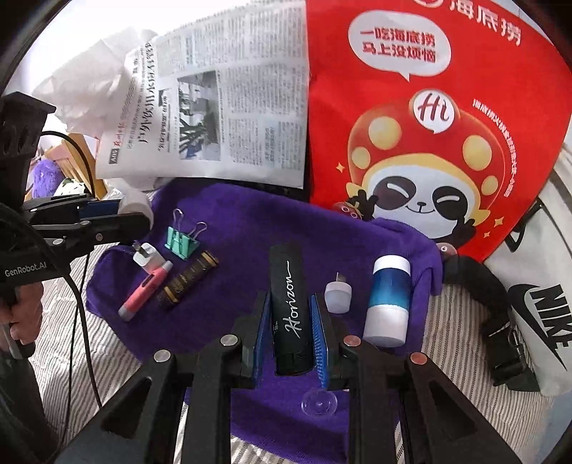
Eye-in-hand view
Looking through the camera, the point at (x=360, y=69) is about 5 inches away.
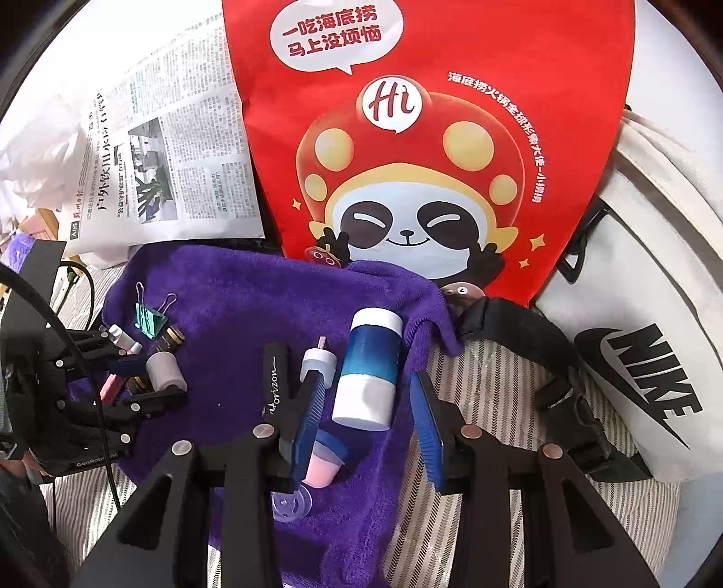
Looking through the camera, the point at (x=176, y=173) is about 7 inches away.
